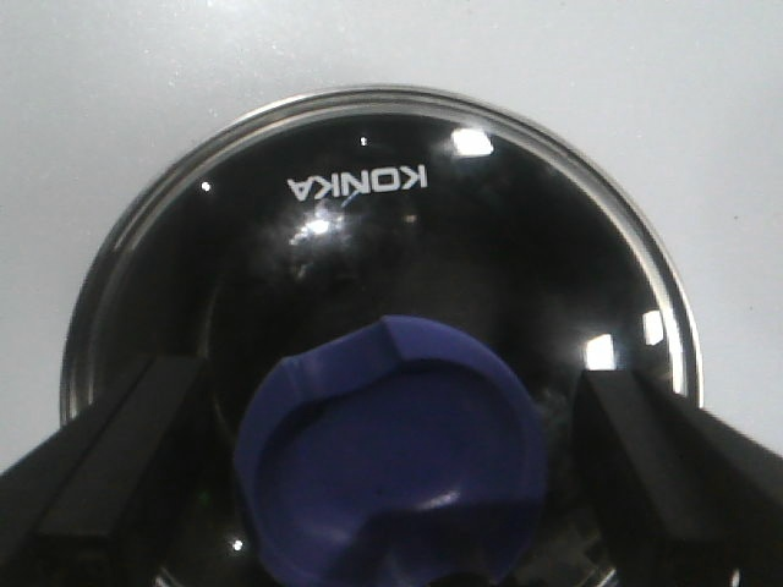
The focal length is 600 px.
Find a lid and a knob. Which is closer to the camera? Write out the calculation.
Lid: pixel (381, 245), depth ≈ 15.4 cm
Knob: pixel (392, 459), depth ≈ 11.0 cm
Comparison: 11.0 < 15.4
Closer to the camera: knob
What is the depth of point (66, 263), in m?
0.248
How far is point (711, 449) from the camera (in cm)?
8.1
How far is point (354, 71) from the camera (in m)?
0.245
